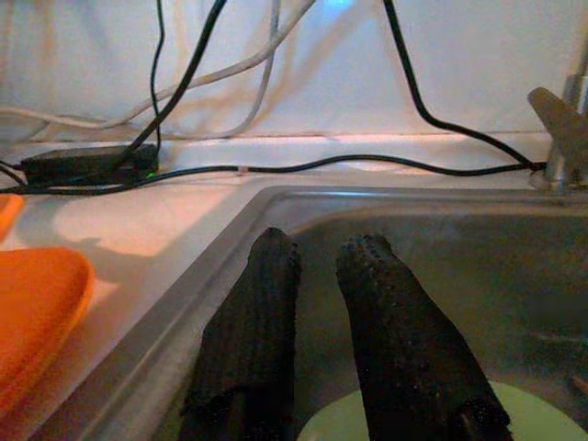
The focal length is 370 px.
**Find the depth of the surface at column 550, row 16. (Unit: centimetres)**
30 centimetres

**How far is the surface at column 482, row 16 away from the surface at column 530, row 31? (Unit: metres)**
0.04 metres

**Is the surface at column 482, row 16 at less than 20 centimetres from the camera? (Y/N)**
N

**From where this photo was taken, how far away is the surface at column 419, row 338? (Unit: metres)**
0.06 metres

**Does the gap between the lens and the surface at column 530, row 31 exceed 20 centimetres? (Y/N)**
Y

